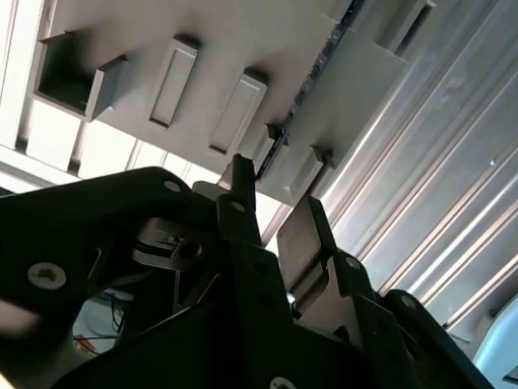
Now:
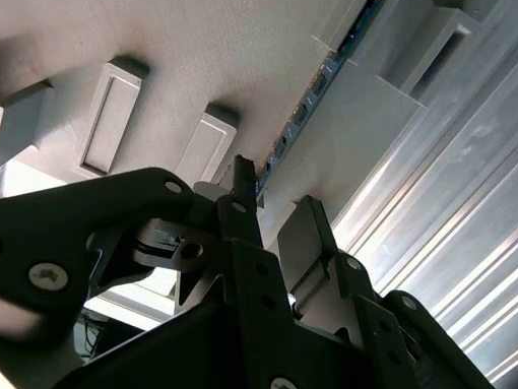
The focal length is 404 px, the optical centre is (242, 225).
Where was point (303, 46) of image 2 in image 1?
[315, 21]
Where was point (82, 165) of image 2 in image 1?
[150, 119]
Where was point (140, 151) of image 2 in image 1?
[193, 108]
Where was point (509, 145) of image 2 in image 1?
[478, 94]
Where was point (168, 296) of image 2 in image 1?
hidden
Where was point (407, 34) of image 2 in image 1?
[393, 8]
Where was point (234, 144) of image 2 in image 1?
[264, 99]
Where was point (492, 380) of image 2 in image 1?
[479, 300]
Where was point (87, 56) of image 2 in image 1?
[155, 35]
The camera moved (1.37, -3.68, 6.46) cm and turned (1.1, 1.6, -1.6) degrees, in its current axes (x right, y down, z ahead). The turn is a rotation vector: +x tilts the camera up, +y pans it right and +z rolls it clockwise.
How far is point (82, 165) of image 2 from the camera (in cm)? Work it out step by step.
In image 1: (150, 119)
Lens distortion: small
Without the rotation = (150, 119) rotated by (-1.1, -1.6, 1.6) degrees = (141, 124)
Disparity in x = 141 - 82 = 59 px
Pixels from centre = 141 - 242 = -101 px
Depth = (focal length * move right - pixels from centre * move ahead) / disparity = (404 * 1.37 - (-101) * 6.46) / 59 = (553.48 - (-652.46)) / 59 = 1205.94 / 59 = 20.4 cm
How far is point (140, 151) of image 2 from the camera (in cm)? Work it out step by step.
In image 1: (193, 108)
Lens distortion: small
Without the rotation = (193, 108) rotated by (-1.1, -1.6, 1.6) degrees = (185, 114)
Disparity in x = 185 - 140 = 45 px
Pixels from centre = 185 - 242 = -57 px
Depth = (focal length * move right - pixels from centre * move ahead) / disparity = (404 * 1.37 - (-57) * 6.46) / 45 = (553.48 - (-368.22)) / 45 = 921.7 / 45 = 20.5 cm
